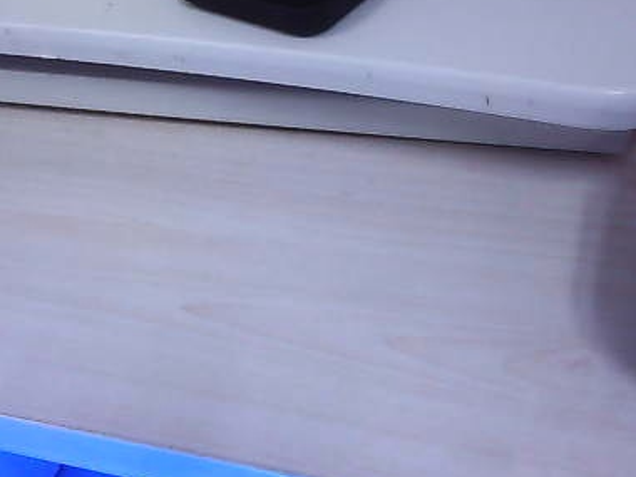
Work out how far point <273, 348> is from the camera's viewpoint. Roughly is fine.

0.27 m

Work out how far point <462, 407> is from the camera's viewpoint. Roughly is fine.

0.25 m

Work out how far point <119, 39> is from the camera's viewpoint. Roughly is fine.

0.32 m

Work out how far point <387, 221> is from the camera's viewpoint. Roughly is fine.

0.32 m

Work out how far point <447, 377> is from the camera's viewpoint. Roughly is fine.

0.26 m

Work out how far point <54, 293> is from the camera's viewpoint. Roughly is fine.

0.29 m

